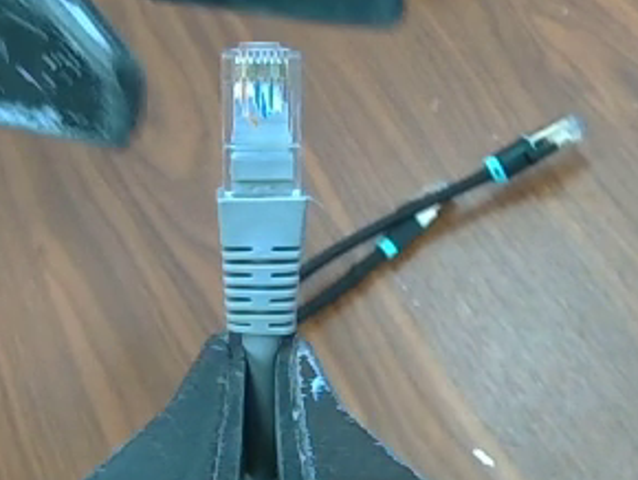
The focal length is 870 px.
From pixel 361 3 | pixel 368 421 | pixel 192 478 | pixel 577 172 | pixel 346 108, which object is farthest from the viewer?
pixel 346 108

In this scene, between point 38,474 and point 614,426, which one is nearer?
point 614,426

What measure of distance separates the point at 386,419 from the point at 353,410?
0.050ft

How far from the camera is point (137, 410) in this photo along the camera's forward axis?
0.403 meters

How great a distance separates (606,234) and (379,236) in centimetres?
9.9

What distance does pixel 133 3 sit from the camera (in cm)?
52.4

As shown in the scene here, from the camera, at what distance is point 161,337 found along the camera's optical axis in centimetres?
41.6

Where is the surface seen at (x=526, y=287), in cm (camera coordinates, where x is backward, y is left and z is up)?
(-37.7, -8.9, -2.0)

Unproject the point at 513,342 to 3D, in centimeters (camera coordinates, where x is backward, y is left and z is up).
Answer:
(-36.8, -8.1, -4.3)

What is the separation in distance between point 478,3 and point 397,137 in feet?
0.285

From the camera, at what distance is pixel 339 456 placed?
0.094 meters

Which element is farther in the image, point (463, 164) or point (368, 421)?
point (463, 164)

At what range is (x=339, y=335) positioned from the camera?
1.282 feet

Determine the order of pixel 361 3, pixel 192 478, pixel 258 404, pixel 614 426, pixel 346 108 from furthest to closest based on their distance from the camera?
pixel 346 108 > pixel 614 426 > pixel 361 3 > pixel 258 404 > pixel 192 478

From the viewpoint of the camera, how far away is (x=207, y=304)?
41.7 centimetres

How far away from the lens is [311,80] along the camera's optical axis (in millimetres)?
459

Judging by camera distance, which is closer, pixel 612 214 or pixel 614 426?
pixel 614 426

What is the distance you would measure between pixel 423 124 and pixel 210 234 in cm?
11.9

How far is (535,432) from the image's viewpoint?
13.77 inches

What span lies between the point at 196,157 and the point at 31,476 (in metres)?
0.181

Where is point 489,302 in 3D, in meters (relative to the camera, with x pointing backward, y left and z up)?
(-0.379, -0.073, -0.027)

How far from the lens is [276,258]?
12.8 cm

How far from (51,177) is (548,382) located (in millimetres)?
289
